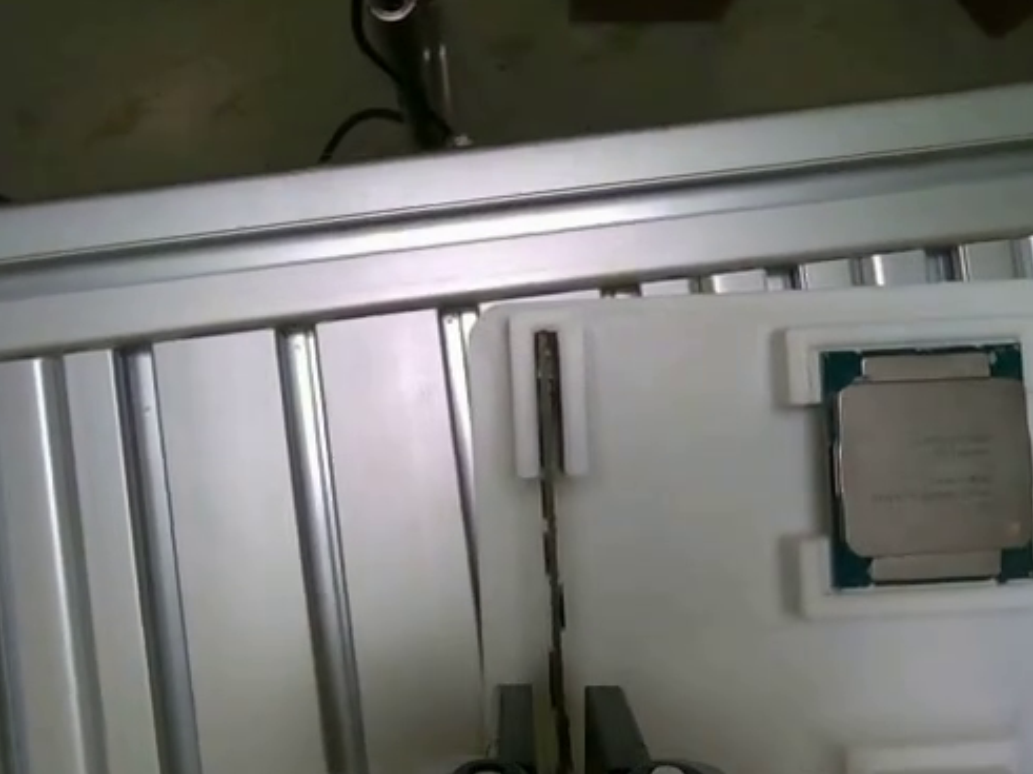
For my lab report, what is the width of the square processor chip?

44 millimetres

